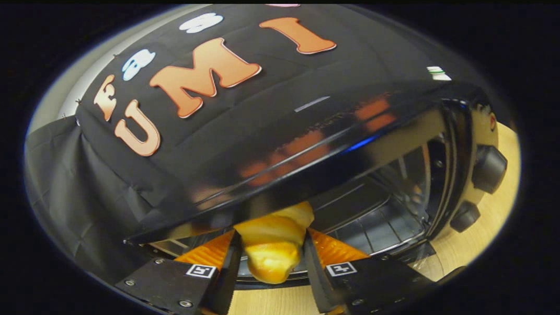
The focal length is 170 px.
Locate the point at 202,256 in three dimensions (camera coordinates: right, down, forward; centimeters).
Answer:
(-4.7, 6.8, 7.9)

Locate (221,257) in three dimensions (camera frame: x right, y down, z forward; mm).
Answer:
(-35, 68, 81)

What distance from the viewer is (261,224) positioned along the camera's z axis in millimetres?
107

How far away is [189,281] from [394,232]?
7.34 inches

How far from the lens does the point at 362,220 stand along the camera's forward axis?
6.69 inches

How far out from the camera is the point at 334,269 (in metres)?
0.062

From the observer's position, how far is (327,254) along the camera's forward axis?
83 mm

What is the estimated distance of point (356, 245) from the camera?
15.2 cm

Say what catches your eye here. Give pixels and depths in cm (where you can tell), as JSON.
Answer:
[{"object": "black toaster oven", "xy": [308, 138]}, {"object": "golden croissant-shaped bread", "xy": [273, 243], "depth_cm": 10.1}, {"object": "light wooden table", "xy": [487, 222]}]

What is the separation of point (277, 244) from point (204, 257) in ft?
0.162

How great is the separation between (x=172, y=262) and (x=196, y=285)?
0.025 metres

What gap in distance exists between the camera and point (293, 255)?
0.319ft

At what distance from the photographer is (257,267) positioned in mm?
96

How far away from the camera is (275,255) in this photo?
96 millimetres
